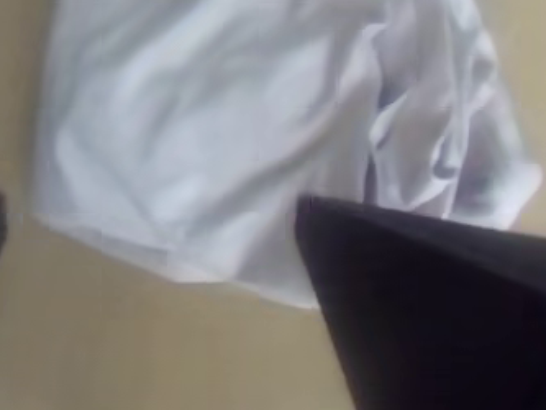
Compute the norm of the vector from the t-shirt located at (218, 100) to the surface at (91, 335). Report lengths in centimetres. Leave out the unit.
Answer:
18.1
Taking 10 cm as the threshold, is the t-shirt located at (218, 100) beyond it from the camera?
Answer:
yes
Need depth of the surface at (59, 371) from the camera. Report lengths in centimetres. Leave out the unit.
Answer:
35.9
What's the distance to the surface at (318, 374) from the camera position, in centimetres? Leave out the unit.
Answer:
29.7
